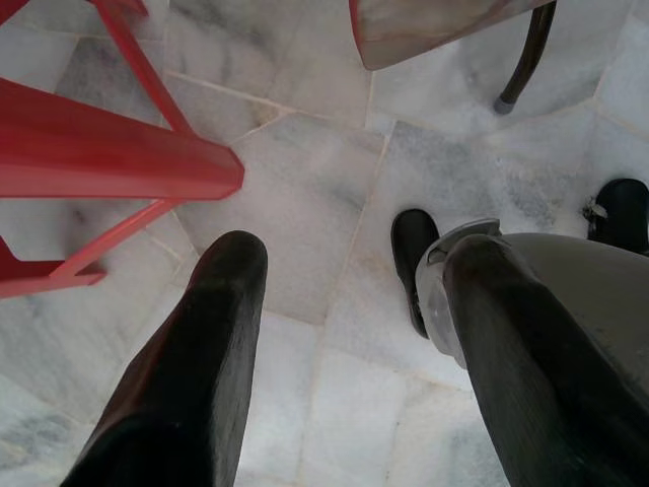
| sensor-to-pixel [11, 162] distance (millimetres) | 287 |
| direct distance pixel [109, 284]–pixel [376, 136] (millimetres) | 497 |
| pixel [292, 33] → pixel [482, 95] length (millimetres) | 292 |
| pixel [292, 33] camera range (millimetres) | 608 |
